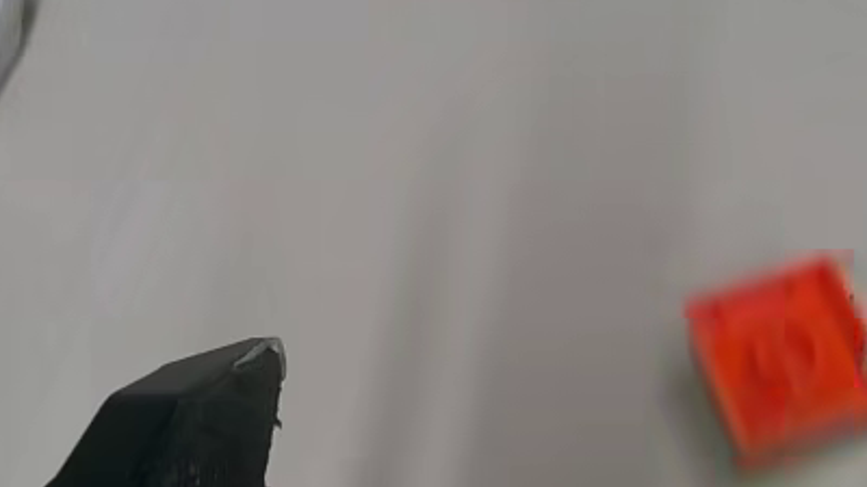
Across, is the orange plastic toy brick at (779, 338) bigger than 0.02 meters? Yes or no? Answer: Yes
